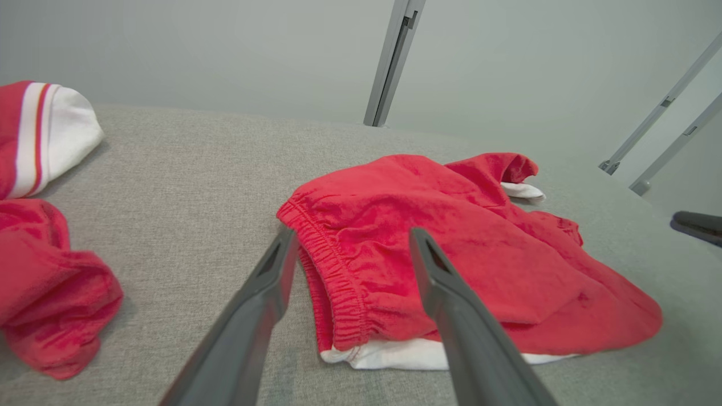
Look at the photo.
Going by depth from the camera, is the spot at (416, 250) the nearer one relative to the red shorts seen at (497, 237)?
Yep.
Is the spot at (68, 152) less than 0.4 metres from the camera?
Yep.
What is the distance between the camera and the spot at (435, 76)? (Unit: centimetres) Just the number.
69.8
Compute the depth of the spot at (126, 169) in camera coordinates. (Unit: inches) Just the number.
9.2
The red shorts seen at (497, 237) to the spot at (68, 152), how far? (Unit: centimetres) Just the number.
33.9
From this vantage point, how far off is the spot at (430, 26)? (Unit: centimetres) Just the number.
61.2
